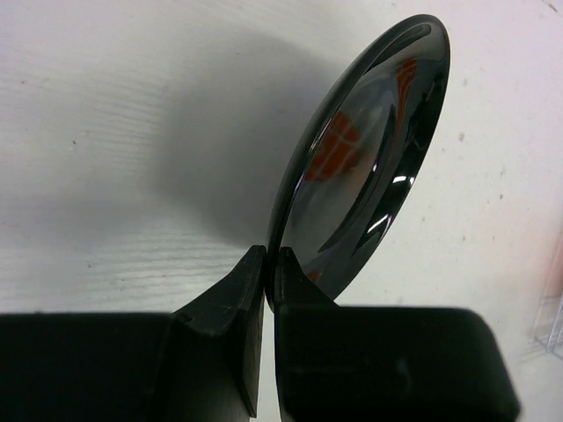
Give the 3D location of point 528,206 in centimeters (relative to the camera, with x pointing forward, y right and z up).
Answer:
(40.5, 29.1, 1.1)

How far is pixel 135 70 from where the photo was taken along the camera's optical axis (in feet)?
0.536

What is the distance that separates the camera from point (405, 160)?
0.679 ft

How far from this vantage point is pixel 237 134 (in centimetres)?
19.7

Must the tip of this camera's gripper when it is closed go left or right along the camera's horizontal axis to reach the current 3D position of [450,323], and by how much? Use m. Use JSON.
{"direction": "right", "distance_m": 0.022}

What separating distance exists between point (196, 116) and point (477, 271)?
0.344m

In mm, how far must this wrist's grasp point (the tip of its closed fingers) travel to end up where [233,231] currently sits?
65

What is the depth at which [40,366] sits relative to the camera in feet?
0.101

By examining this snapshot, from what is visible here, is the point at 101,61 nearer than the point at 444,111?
Yes

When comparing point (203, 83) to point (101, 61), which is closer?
point (101, 61)

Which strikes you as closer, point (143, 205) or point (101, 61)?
point (101, 61)

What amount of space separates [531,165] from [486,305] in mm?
170

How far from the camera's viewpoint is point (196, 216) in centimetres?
19.6

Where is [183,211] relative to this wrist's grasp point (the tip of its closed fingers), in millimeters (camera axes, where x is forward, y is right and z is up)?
(41, -50, 19)

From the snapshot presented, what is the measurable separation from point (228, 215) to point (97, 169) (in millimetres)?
74

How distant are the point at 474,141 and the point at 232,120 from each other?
24.3 cm

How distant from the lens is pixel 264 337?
0.787 feet

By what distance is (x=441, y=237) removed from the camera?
1.069 feet

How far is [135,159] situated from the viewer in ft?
0.565

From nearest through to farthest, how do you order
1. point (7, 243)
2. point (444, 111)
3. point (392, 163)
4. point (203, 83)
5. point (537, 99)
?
1. point (7, 243)
2. point (203, 83)
3. point (392, 163)
4. point (444, 111)
5. point (537, 99)

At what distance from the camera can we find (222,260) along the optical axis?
210 mm

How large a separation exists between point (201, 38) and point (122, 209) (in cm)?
9.7

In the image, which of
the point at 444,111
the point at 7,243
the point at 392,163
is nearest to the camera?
the point at 7,243

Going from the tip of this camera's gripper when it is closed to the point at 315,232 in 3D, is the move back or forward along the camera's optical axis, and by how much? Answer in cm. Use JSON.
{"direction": "forward", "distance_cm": 3.0}

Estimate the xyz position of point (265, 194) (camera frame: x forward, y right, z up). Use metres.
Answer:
(0.215, -0.012, 0.013)

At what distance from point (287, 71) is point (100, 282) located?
15.7 centimetres

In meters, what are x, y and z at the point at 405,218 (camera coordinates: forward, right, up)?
(0.291, 0.103, -0.002)
